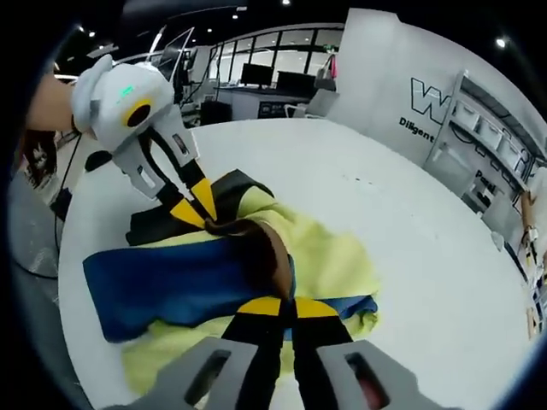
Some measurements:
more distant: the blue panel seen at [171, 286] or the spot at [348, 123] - the spot at [348, 123]
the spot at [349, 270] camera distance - 156mm
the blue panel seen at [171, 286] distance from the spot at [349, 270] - 157mm
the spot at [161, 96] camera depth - 100mm
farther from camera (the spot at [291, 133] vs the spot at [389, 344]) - the spot at [291, 133]
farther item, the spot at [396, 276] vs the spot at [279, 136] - the spot at [279, 136]
